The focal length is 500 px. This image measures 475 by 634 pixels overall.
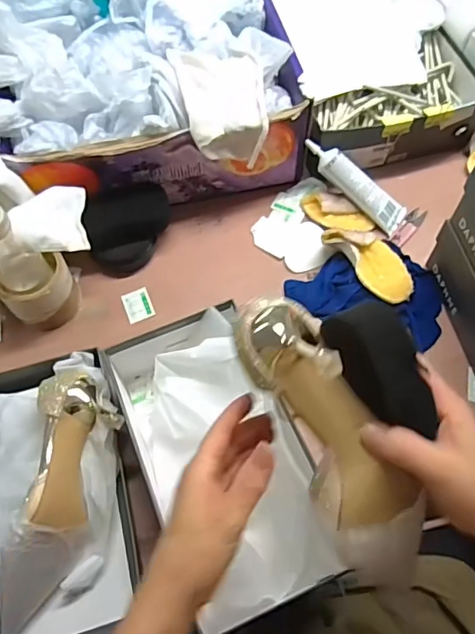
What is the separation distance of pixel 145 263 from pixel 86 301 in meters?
0.095

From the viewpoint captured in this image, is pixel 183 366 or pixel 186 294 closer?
pixel 183 366

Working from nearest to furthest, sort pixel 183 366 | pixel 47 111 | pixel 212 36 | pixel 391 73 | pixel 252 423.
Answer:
1. pixel 252 423
2. pixel 183 366
3. pixel 47 111
4. pixel 212 36
5. pixel 391 73

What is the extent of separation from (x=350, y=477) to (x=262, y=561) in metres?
0.210

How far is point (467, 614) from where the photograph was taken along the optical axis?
0.484 meters

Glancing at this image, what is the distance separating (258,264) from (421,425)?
39.3 cm

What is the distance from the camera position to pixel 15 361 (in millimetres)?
636

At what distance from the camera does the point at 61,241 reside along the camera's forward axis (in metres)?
0.609

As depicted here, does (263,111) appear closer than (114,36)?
Yes

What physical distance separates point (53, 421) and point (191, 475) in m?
0.234

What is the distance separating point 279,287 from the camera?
2.208 feet

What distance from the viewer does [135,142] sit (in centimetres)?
61.0

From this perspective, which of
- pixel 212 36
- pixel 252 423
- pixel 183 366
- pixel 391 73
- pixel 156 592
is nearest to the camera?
pixel 156 592

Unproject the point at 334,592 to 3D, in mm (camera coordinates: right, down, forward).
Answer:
(105, 298, 540)

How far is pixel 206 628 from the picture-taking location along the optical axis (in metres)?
0.482

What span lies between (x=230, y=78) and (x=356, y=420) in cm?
47.5

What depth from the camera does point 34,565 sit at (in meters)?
0.510

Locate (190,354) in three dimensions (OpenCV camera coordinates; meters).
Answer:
(-0.052, 0.042, 0.556)

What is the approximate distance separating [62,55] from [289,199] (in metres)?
0.358

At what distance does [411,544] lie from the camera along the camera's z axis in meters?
0.375

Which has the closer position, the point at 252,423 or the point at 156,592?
the point at 156,592

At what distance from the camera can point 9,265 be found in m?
0.602

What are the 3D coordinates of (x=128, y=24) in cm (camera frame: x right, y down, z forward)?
(-15.0, -40.5, 69.0)
